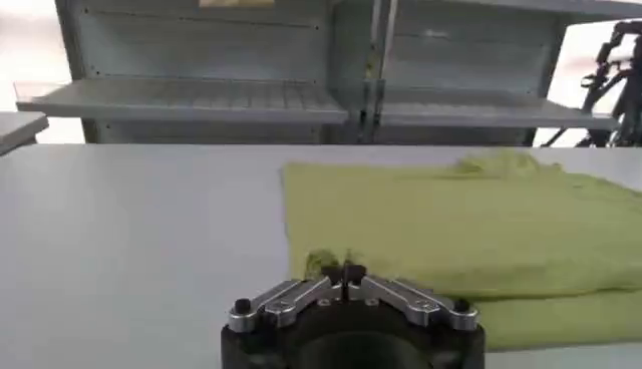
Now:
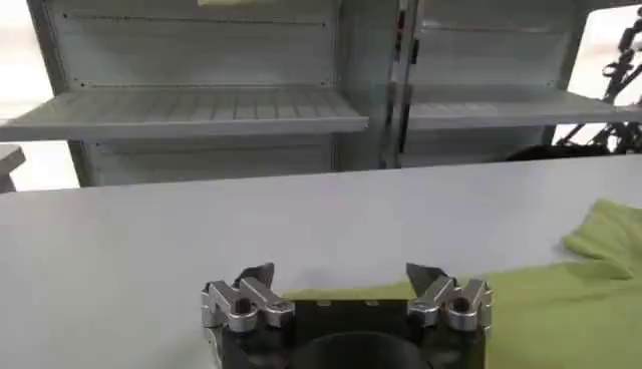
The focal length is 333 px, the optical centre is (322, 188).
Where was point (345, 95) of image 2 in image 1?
[333, 92]
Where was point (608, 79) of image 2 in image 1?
[586, 90]
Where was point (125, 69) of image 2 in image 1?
[137, 60]
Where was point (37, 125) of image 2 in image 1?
[57, 103]
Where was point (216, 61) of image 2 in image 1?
[218, 57]
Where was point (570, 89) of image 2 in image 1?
[549, 98]
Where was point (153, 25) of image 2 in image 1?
[164, 22]
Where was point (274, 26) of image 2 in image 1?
[272, 27]
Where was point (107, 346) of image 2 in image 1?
[105, 230]
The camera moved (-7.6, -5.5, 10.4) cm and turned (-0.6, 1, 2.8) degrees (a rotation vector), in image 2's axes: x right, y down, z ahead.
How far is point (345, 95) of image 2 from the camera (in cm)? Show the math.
Same point in image 1: (333, 92)
Lens distortion: small
Corrected for the turn = (333, 92) rotated by (0.6, -1, -2.8) degrees = (322, 88)
Shift in x = 322 − 345 = -23 px
Pixels from centre = 322 − 322 = 0 px
Depth = (focal length × move right − pixels from centre × move ahead) / shift = (333 × (-7.6) − 0 × 10.4) / (-23) = (-2530.8 − 0) / (-23) = -2530.8 / (-23) = 110.0 cm
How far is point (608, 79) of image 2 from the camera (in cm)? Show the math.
Same point in image 1: (586, 90)
Lens distortion: small
Corrected for the turn = (586, 90) rotated by (0.6, -1, -2.8) degrees = (572, 75)
Shift in x = 572 − 608 = -36 px
Pixels from centre = 572 − 322 = 250 px
Depth = (focal length × move right − pixels from centre × move ahead) / shift = (333 × (-7.6) − 250 × 10.4) / (-36) = (-2530.8 − 2600) / (-36) = -5130.8 / (-36) = 142.5 cm
